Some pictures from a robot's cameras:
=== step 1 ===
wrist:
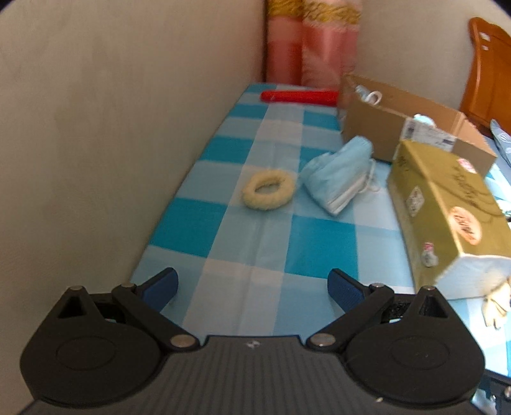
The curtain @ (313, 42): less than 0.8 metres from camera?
yes
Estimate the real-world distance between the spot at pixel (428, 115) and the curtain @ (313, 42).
around 0.287 metres
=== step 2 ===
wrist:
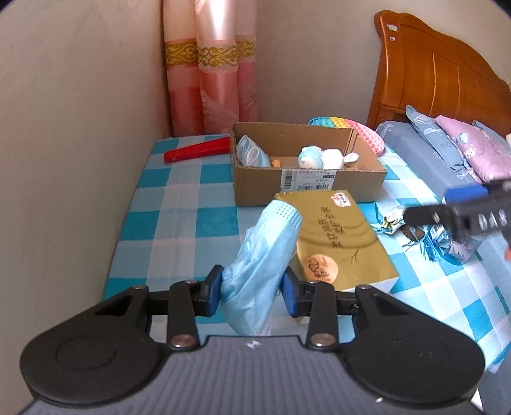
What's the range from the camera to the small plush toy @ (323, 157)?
around 0.352 metres
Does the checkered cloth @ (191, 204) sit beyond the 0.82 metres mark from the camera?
no
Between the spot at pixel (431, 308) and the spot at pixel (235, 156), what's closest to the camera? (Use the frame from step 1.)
the spot at pixel (431, 308)
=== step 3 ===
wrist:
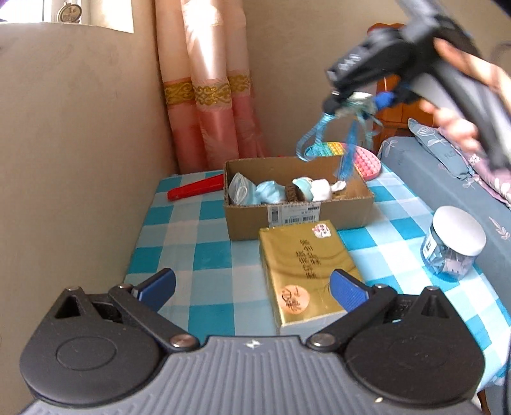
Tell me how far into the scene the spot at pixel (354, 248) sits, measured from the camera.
around 0.331 metres
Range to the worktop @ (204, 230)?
around 0.387 metres
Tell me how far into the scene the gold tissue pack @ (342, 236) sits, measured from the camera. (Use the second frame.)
around 0.217 metres
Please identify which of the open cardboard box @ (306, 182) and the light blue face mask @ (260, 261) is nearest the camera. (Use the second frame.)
the light blue face mask
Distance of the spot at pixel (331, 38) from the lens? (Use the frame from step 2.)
around 0.874 metres
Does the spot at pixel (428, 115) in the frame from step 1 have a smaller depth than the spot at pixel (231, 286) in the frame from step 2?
no
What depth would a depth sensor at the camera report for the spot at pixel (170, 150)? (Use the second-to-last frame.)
around 0.452 metres
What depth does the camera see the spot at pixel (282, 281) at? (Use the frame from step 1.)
around 0.156 metres
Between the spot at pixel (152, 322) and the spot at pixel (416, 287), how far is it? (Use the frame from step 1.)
around 0.170 metres
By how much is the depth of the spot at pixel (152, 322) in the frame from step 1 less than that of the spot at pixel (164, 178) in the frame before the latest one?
0.315 metres
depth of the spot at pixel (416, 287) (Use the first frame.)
around 0.139 metres
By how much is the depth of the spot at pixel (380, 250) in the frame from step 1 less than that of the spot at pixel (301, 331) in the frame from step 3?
0.028 metres
